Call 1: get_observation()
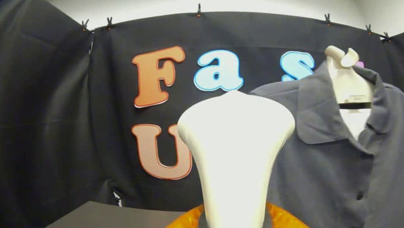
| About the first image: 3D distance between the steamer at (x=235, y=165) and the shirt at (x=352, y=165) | 12.3 inches |
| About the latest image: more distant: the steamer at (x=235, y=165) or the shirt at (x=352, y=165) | the shirt |
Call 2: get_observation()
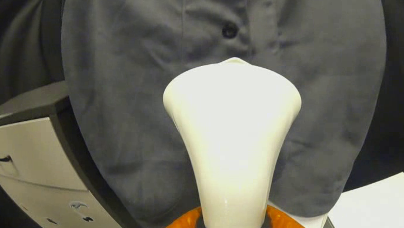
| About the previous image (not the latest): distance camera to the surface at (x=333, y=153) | 11.0 inches |
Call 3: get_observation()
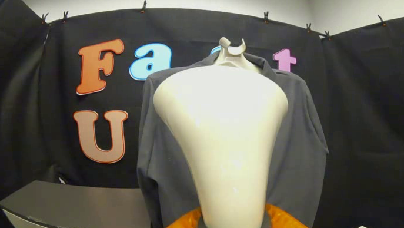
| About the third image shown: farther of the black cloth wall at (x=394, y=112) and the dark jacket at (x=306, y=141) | the black cloth wall |
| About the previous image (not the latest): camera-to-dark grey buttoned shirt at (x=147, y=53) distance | 7.9 inches |
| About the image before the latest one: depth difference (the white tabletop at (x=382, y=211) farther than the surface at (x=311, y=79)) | 6.4 inches |
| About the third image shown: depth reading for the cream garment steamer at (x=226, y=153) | 4.3 inches |
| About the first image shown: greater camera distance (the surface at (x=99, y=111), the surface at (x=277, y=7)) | the surface at (x=277, y=7) |
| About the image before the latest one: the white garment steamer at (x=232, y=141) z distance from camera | 4.4 inches |
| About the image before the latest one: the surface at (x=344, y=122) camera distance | 7.5 inches |
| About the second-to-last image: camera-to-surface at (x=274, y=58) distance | 7.7 inches |
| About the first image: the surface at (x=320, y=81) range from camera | 12.6 inches |
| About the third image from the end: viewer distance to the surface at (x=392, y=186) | 9.2 inches |
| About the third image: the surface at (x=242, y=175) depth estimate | 4.1 inches |
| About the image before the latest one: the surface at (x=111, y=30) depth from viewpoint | 7.6 inches |
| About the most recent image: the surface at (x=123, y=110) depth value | 40.2 inches |
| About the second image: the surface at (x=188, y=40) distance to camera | 7.8 inches |
